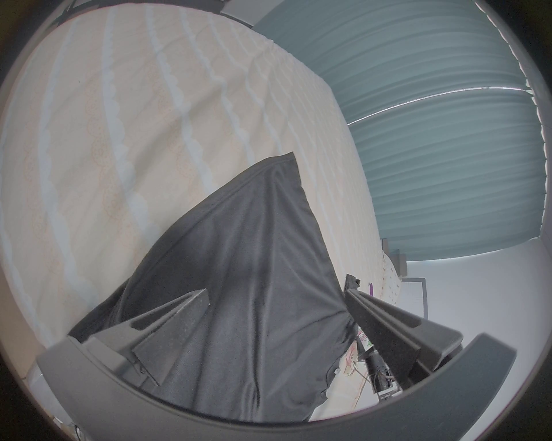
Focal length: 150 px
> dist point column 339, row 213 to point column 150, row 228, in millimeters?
438
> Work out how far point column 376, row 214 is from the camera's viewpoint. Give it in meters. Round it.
1.45
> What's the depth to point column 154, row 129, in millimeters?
107
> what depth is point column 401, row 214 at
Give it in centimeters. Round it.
127
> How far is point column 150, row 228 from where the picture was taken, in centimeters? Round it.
10
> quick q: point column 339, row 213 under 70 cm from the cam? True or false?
true
